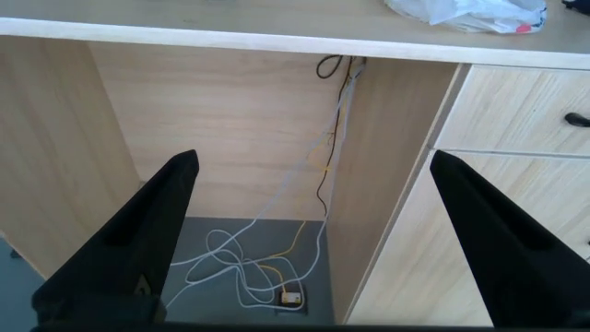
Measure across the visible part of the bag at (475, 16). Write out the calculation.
True span ≈ 17.3 cm
Endpoints: (410, 16), (546, 16)
Span in the image = 546 − 410 = 136 px
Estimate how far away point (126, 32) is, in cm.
32.6
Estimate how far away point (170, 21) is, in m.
0.34
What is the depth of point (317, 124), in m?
0.98
